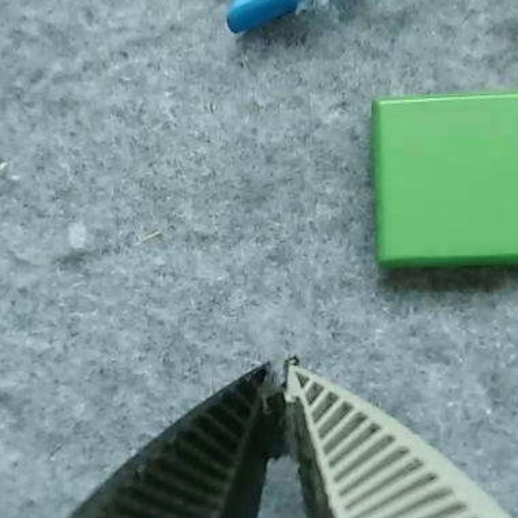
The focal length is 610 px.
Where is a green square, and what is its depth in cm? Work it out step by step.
Location: (462, 179)
Edge pixels: (458, 94), (467, 264)
Size in pixels = √((467 − 458)² + (264 − 94)²) = 170 px
Actual size ≈ 3.5 cm
Depth = focal length × actual size / size in pixels = 610 × 3.5 / 170 = 12.6 cm
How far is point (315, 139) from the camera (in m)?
0.137
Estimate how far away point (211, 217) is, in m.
0.138
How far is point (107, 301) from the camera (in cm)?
13.8
